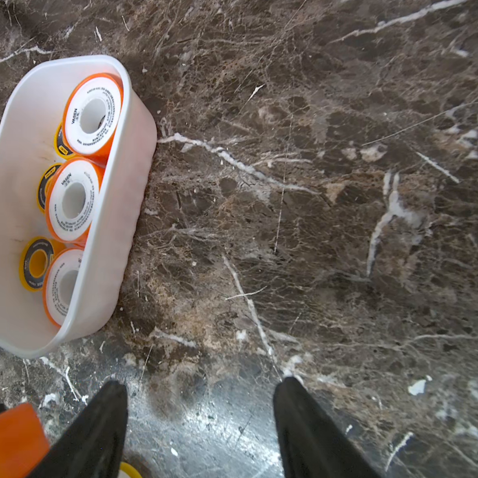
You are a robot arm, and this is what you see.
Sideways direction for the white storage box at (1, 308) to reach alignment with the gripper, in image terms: right.
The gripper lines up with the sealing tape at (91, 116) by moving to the left.
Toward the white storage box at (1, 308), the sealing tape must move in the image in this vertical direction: down.
